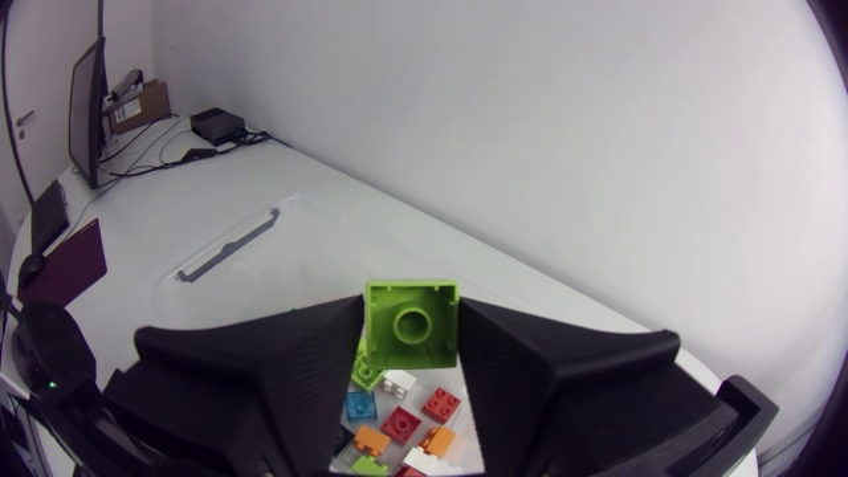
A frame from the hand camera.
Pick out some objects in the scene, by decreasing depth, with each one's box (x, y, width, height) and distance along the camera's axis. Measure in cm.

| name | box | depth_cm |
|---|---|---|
| white toy brick | [382, 370, 35, 30] | 28.9 |
| red toy brick | [421, 387, 39, 37] | 28.0 |
| blue toy brick | [346, 391, 32, 32] | 27.0 |
| red toy brick | [380, 407, 41, 37] | 26.2 |
| orange toy brick | [420, 425, 36, 33] | 23.9 |
| orange toy brick | [354, 425, 36, 32] | 23.4 |
| white toy brick | [401, 447, 61, 29] | 22.4 |

